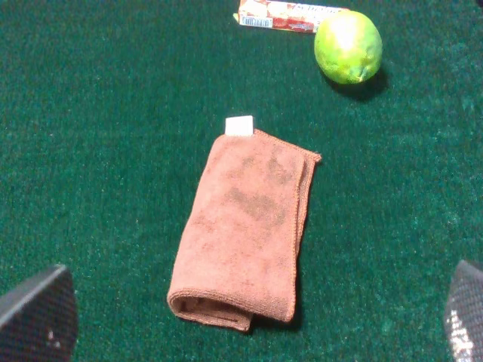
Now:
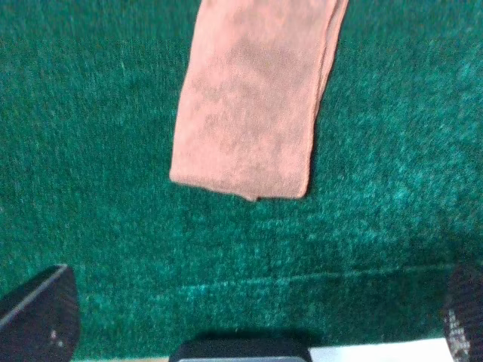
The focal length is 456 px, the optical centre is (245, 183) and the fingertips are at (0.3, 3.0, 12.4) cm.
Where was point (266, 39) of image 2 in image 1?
[251, 189]
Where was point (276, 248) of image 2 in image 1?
out of view
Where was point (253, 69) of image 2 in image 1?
[242, 210]
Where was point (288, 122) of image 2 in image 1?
[273, 252]
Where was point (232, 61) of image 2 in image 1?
[225, 202]
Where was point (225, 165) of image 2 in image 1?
[218, 278]
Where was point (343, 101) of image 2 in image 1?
[320, 245]
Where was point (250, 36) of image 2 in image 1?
[239, 186]
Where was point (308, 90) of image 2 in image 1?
[288, 229]
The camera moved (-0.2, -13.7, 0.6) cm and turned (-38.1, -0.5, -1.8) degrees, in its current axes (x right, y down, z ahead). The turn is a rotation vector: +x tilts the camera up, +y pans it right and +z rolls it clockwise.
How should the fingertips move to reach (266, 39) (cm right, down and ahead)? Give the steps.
Match in image 1: (251, 189)
Lens distortion: small
Corrected for the turn = (251, 189) rotated by (38.1, 0.5, 1.8) degrees = (263, -165)
Shift in y = -165 - 39 = -204 px
Pixels from centre = -165 - 183 = -348 px
Depth = (focal length · move down - pixels from centre · move ahead) / shift = (456 · (-13.7) - (-348) · 0.6) / (-204) = (-6247.2 - (-208.8)) / (-204) = -6038.4 / (-204) = 29.6 cm
Right of the camera = (x - centre x) · depth / focal length = (266 - 245) · 29.6 / 456 = 1.4 cm
Down from the camera = (y - centre y) · depth / focal length = (39 - 183) · 29.6 / 456 = -9.3 cm
From the fingertips = (right, down, depth) - fingertips = (1.4, -9.3, 29.6) - (0.3, 3.0, 12.4) = (1.1, -12.3, 17.2) cm
If I closed now, would that point be between the fingertips? no
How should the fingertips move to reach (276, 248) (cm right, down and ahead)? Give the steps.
Match in image 1: out of view, so can't triangulate
Depth ≈ 34.3 cm
Right of the camera = (x - centre x) · depth / focal length = (276 - 245) · 34.3 / 456 = 2.3 cm
Down from the camera = (y - centre y) · depth / focal length = (248 - 183) · 34.3 / 456 = 4.9 cm
From the fingertips = (right, down, depth) - fingertips = (2.3, 4.9, 34.3) - (0.3, 3.0, 12.4) = (2.0, 1.9, 21.9) cm
If I closed now, would that point be between the fingertips? no
